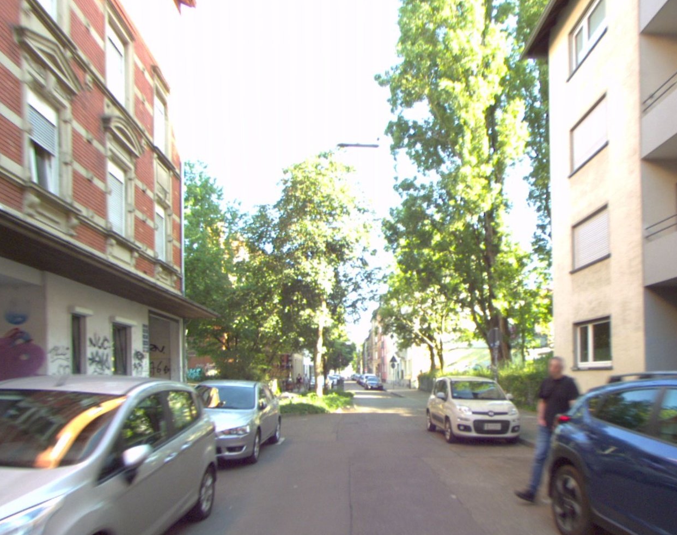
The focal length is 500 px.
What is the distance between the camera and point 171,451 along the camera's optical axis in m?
4.50

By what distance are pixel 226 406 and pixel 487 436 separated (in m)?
5.98

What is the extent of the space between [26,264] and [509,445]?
996cm

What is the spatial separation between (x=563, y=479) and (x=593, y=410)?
0.78 metres

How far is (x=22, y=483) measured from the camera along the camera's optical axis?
3.16 metres

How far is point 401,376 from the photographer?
5847 cm

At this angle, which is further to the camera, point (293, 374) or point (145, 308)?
point (293, 374)

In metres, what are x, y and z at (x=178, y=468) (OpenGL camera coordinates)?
(-1.49, -1.87, -4.43)

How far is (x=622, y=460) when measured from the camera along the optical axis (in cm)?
346

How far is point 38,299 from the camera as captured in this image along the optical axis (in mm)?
9435

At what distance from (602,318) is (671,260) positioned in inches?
116

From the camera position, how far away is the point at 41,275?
934 centimetres

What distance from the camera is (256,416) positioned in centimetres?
912

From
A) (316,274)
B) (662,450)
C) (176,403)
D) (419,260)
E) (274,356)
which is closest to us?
(662,450)

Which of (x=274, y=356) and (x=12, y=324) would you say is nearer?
(x=12, y=324)

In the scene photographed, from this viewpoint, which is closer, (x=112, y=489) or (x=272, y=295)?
(x=112, y=489)

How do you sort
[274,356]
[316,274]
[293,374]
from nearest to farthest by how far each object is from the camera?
1. [316,274]
2. [274,356]
3. [293,374]

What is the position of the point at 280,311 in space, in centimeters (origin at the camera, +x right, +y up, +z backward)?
(-269, -221, -2389)

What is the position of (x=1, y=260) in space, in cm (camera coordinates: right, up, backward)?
(-517, 3, -815)

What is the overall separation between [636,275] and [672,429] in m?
8.71

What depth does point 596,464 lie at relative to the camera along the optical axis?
12.5 ft

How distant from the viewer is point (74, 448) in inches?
176

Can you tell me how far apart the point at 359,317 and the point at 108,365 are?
2255 cm
